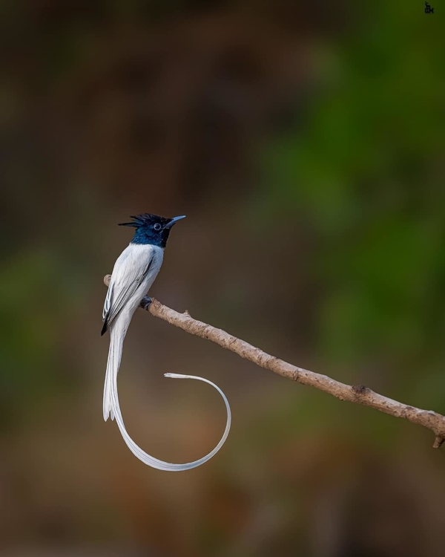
Query: Along the viewing direction, how far away is the bird?
Result: 27.9 in, roughly.
